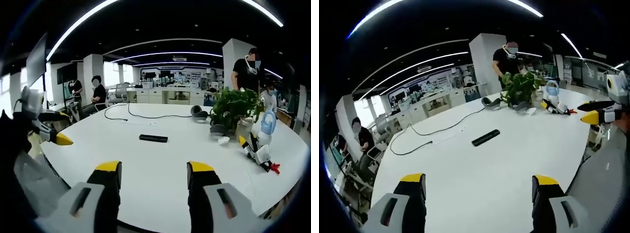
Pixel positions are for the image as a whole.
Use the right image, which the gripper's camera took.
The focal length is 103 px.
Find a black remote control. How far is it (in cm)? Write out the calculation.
Position in the image: (485, 138)
Edges: (473, 144), (499, 130)
Apparent size = √((499 − 473)² + (144 − 130)²) = 30 px
Physical size ≈ 15.1 cm
Depth = focal length × physical size ÷ apparent size = 103 × 15.1 ÷ 30 = 51.8 cm
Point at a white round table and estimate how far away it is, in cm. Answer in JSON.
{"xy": [479, 180], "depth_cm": 30.5}
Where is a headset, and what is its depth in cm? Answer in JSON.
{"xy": [491, 103], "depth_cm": 80.4}
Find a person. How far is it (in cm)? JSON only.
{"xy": [506, 60], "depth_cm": 130.3}
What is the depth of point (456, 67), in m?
4.42
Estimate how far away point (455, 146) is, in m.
0.50
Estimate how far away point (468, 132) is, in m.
0.60
